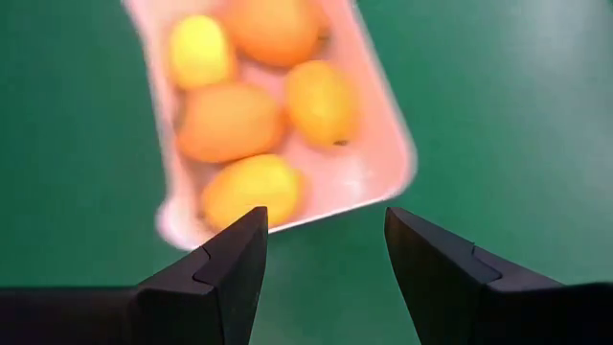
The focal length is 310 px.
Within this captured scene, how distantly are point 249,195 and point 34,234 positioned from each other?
0.586 ft

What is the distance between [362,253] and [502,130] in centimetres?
16.0

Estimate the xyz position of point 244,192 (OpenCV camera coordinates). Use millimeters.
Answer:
(-38, 12, 195)

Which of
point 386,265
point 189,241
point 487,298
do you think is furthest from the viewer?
point 386,265

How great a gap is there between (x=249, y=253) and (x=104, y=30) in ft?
0.99

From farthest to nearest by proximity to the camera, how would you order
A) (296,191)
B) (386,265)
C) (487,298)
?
(386,265) > (296,191) > (487,298)

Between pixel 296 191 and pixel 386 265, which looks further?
pixel 386 265

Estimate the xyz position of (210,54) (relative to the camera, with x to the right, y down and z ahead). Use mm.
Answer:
(-69, -86, 224)

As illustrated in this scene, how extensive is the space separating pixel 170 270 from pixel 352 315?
19.0 cm

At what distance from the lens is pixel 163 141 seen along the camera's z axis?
254 millimetres

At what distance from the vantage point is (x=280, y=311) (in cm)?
22.3

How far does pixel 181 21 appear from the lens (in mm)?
229

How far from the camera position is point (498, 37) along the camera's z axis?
0.939 ft

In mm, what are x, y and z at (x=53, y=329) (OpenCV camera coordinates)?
(-29, 18, 36)

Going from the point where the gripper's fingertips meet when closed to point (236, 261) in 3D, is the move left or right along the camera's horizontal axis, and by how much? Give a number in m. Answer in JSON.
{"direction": "left", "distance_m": 0.026}

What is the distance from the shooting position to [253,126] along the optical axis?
203mm

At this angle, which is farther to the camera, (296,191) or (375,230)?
(375,230)

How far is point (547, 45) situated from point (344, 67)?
0.21 m

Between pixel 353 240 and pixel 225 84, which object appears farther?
pixel 353 240

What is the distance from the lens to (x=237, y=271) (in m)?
0.07

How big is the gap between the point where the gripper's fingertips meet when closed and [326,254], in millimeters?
131

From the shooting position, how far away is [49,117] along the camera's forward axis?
0.26 meters

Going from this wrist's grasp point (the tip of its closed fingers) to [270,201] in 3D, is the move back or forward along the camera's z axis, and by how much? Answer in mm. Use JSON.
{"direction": "forward", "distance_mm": 86}

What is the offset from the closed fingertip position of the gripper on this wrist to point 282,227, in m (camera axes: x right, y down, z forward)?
(-0.027, 0.019, 0.107)

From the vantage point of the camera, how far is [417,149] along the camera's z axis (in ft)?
0.84

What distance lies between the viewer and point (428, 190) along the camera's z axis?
24.8 centimetres

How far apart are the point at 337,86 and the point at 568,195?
0.689ft
